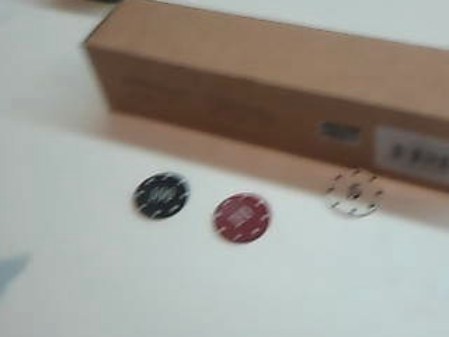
In a horizontally flipped copy of this photo, which side would the dark red chip at 240,216 be on compared with the black chip at 163,193, right or left? -> Left
Which edge of the image, left or right, should be trimmed inward to remove the dark red chip at 240,216 while keeping the black chip at 163,193? -> Right
